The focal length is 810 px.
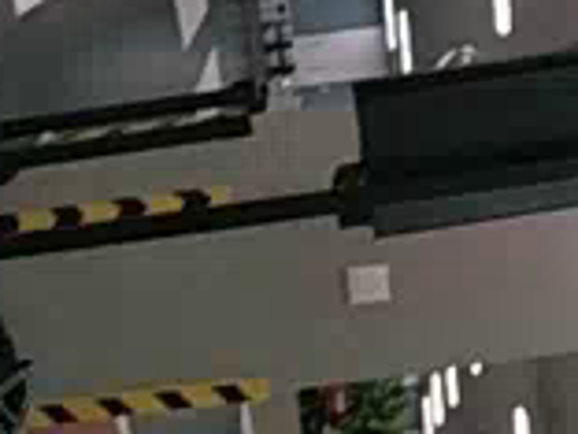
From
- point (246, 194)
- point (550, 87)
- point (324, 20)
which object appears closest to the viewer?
point (550, 87)

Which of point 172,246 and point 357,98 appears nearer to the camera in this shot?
point 357,98

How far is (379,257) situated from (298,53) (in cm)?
1255.5

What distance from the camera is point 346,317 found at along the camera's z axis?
2.509 metres

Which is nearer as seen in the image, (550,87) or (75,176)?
(550,87)

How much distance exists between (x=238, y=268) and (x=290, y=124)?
651mm

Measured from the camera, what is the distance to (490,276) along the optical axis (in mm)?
2460

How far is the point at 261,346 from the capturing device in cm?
254.9

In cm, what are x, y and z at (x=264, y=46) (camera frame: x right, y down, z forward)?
(-43.0, -311.6, 1449.7)

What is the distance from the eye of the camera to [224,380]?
8.502 ft

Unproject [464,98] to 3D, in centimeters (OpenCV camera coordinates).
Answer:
(35.3, -23.8, 158.5)

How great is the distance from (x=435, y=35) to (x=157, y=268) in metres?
7.805

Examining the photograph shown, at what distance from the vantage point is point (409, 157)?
1592 millimetres

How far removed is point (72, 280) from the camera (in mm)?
2487

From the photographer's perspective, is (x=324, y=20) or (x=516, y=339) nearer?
(x=516, y=339)

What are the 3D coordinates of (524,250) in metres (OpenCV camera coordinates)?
(0.714, 0.099, 2.429)

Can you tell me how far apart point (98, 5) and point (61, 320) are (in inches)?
84.62

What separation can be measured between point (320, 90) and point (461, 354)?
12.495 meters

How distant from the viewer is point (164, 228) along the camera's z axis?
1577 mm

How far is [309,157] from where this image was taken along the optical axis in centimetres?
260.4

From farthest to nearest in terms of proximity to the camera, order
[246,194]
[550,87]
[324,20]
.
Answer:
[324,20] → [246,194] → [550,87]

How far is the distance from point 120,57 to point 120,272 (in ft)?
7.531

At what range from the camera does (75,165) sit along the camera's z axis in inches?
103.02
